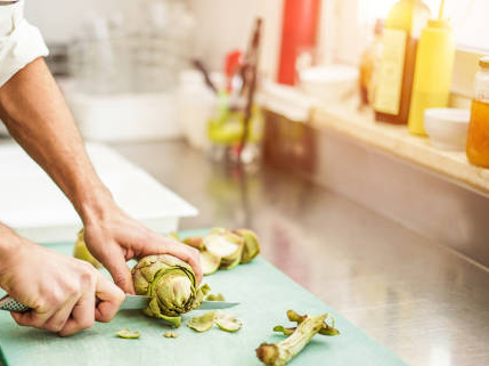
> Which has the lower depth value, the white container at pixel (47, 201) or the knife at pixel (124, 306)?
the knife
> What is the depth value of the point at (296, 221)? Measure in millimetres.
2163 millimetres
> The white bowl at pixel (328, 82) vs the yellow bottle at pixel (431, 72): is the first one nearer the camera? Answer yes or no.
no
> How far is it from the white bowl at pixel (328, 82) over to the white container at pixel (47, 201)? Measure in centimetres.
60.1 centimetres
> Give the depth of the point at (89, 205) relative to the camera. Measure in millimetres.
1736 millimetres
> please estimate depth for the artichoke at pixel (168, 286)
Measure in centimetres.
160.6 centimetres
